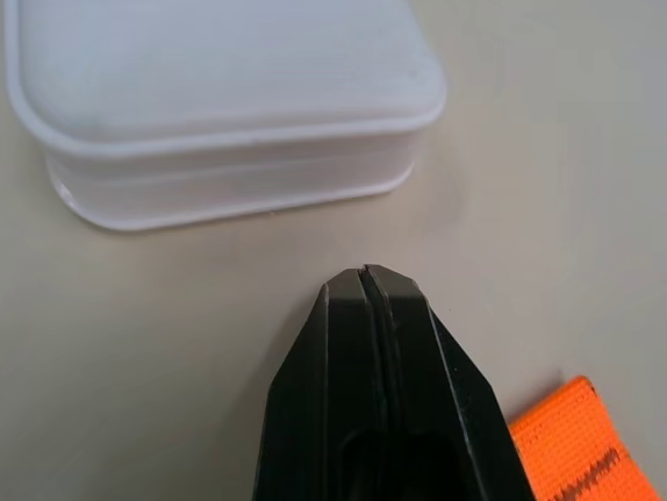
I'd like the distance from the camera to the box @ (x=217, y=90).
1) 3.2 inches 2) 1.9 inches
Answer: 1
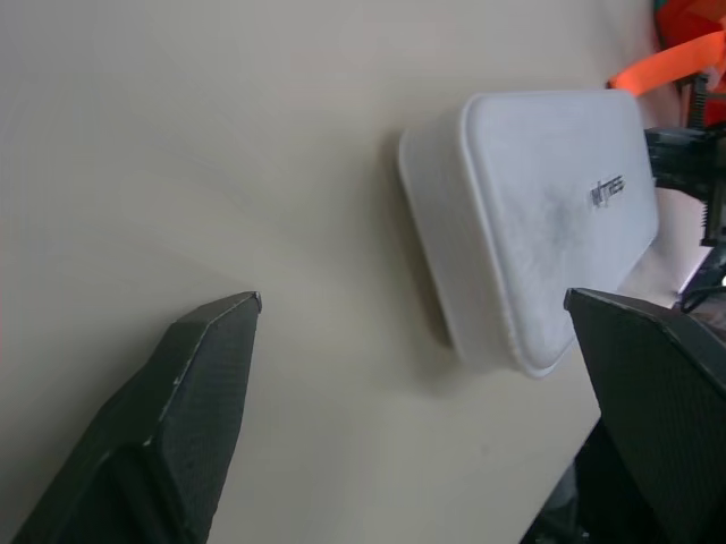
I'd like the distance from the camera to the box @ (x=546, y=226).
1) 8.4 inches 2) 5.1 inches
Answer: 2
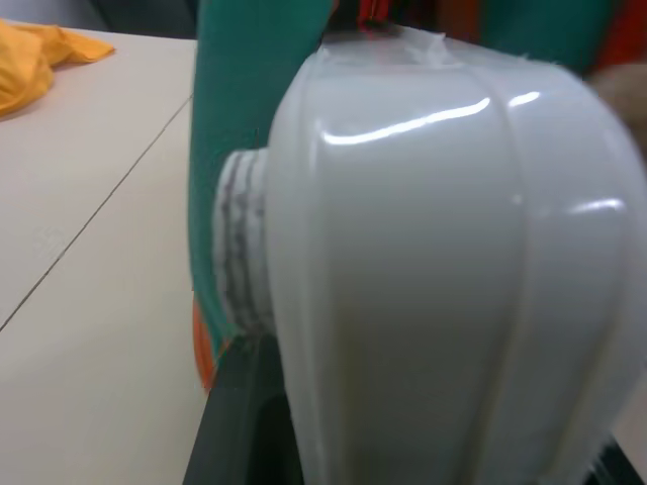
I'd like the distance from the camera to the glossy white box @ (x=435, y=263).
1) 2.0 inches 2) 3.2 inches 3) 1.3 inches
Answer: 1
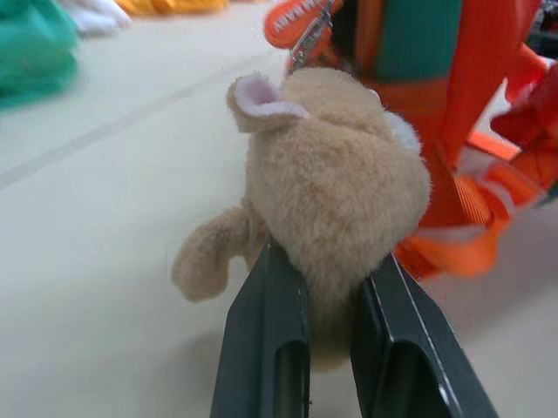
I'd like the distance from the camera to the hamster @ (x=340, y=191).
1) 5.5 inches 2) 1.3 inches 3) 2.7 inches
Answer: 3
